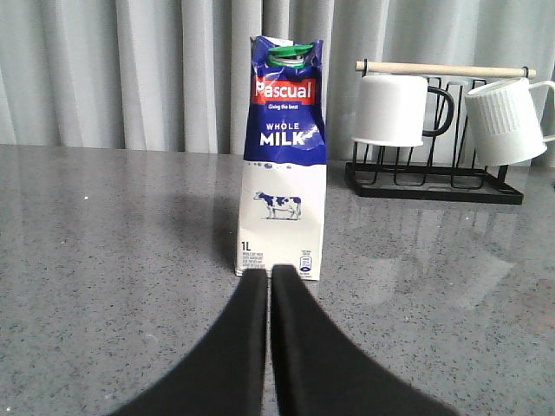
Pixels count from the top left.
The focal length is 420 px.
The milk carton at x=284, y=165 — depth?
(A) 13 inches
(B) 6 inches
A
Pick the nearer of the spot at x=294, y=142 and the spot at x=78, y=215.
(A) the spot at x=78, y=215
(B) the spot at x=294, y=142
B
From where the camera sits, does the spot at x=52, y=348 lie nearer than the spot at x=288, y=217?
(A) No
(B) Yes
B
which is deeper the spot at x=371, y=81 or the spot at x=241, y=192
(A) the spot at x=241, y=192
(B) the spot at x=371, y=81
B
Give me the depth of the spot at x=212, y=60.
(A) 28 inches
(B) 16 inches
A
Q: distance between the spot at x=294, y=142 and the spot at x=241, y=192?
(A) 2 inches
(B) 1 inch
A
